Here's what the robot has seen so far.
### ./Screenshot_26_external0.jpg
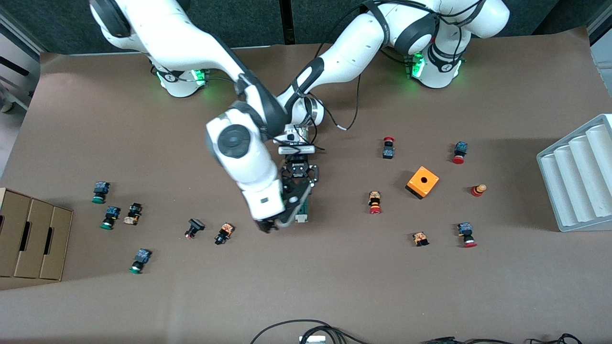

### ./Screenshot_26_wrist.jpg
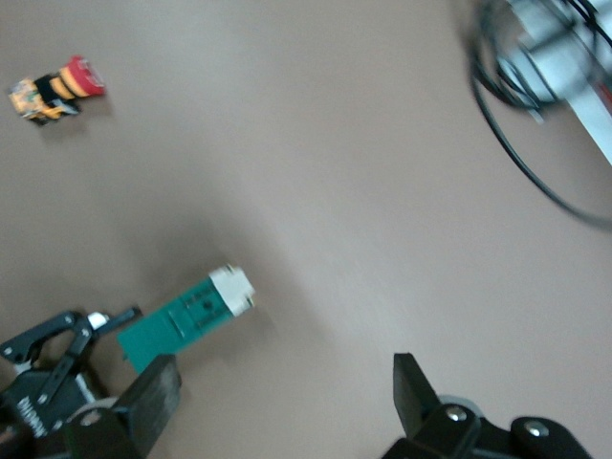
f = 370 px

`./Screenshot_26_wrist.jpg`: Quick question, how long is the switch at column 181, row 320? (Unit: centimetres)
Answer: 13.0 cm.
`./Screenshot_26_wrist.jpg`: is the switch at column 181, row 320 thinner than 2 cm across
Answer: No.
